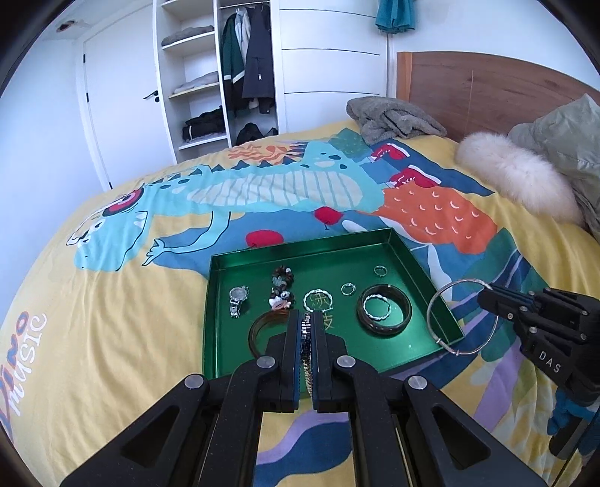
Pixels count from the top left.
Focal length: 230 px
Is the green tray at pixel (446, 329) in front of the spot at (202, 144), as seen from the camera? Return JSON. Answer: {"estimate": true}
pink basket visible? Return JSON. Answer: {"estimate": false}
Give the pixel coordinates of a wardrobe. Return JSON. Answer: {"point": [221, 75]}
